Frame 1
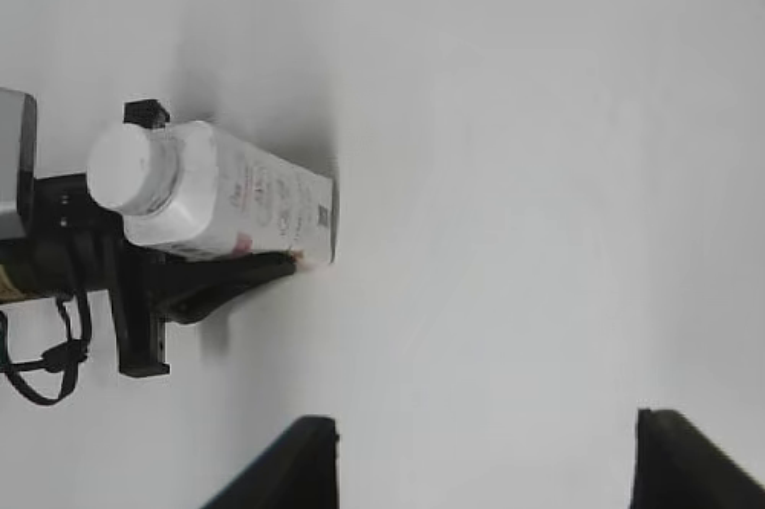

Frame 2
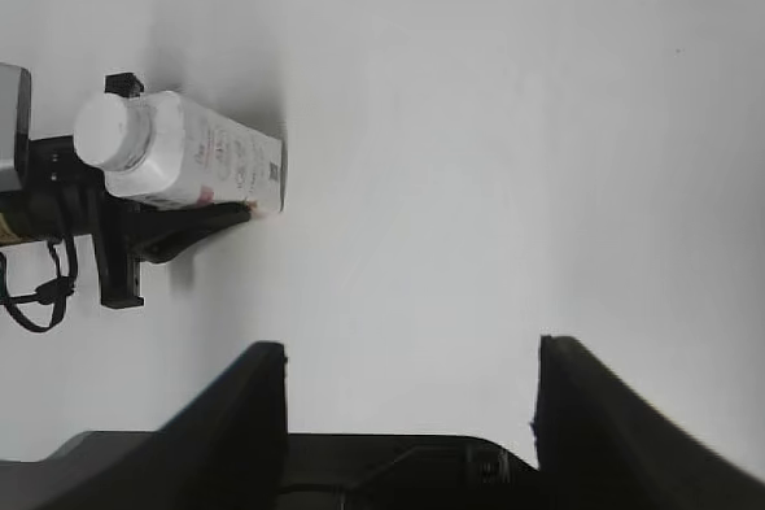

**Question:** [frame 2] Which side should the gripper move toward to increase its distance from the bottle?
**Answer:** right

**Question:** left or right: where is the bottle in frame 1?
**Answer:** left

